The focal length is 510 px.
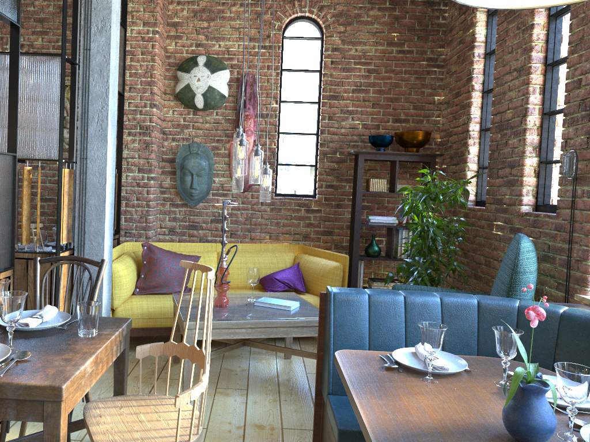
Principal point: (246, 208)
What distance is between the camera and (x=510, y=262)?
2697 millimetres

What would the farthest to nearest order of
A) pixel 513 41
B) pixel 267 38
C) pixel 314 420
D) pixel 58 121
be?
pixel 267 38 → pixel 513 41 → pixel 58 121 → pixel 314 420

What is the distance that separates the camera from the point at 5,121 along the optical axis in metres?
3.23

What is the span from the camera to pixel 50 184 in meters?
5.03

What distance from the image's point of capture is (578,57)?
2.74m

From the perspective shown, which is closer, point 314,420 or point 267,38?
point 314,420

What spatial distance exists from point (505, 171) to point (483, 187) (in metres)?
0.69

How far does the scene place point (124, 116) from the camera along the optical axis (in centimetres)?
461

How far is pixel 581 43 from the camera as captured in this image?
2725mm

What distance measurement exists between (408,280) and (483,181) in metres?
1.15

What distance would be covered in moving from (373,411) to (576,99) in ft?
7.30

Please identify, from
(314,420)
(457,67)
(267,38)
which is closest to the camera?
(314,420)

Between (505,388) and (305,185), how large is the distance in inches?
148

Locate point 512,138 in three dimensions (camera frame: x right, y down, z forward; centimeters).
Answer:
(181, -47, 346)

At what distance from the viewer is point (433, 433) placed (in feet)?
4.51

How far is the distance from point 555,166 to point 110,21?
3031mm

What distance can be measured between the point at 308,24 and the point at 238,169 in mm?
2413

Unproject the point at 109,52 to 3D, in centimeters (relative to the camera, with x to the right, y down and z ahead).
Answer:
(-93, -106, 344)

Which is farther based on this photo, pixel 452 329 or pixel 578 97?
pixel 578 97

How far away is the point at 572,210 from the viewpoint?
9.03ft

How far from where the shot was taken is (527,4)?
58.7 inches

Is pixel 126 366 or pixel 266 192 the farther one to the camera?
pixel 266 192

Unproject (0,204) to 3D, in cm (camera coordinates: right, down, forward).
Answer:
(-123, -2, 254)
